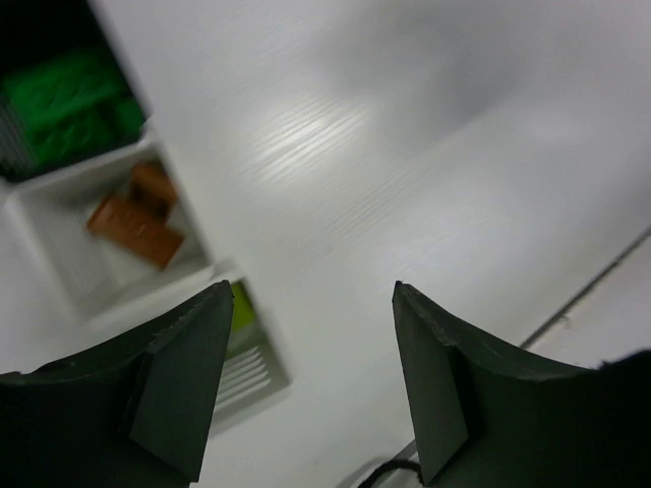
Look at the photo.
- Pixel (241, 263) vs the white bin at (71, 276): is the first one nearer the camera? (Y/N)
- N
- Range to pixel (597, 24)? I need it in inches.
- about 16.6 in
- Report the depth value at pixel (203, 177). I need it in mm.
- about 319 mm
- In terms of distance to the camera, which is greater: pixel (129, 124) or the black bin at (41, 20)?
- pixel (129, 124)
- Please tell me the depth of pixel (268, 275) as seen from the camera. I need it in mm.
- about 340 mm
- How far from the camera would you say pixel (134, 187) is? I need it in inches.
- about 10.6 in
